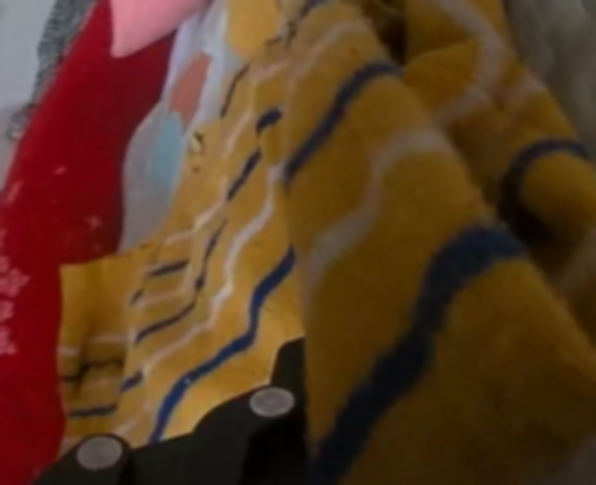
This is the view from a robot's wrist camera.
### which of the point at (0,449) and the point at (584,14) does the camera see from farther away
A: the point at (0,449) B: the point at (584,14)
A

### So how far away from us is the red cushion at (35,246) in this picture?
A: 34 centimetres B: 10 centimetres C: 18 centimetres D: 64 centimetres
D

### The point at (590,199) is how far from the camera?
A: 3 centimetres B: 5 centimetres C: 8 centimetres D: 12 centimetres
C

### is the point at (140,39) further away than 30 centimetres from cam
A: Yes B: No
A

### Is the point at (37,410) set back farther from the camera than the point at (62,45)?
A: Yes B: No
B

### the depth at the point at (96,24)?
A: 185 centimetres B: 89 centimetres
B

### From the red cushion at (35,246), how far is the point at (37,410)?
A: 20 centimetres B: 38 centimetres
A

